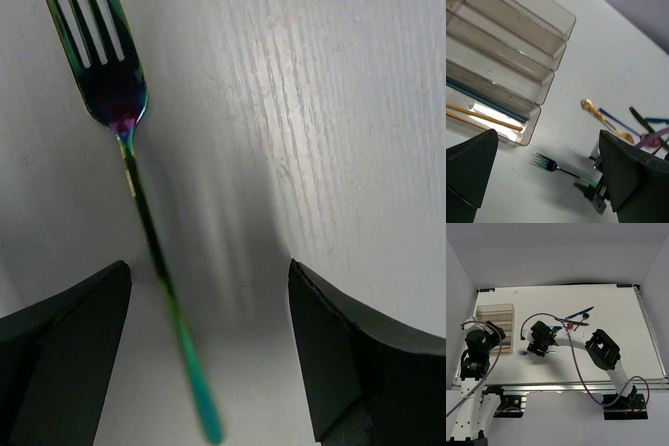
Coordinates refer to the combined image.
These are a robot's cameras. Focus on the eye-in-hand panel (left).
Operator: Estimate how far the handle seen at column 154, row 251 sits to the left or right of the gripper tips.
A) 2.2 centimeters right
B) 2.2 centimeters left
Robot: B
